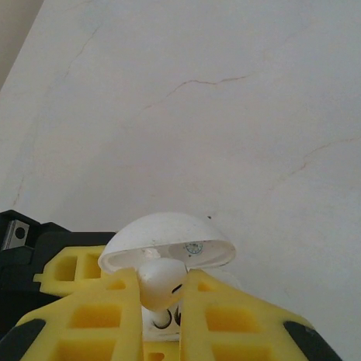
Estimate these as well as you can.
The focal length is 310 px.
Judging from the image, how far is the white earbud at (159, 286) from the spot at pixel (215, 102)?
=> 24.9 cm
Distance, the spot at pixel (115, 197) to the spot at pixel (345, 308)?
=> 23.1 cm
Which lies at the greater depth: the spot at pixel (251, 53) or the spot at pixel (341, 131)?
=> the spot at pixel (251, 53)
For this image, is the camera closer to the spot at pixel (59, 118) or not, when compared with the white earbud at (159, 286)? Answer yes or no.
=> no
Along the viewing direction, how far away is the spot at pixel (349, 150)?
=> 23.9 cm
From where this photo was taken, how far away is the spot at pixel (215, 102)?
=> 31.0 cm
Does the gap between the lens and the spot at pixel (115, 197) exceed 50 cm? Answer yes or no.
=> no
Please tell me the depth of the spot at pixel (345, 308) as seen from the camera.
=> 21.2 cm
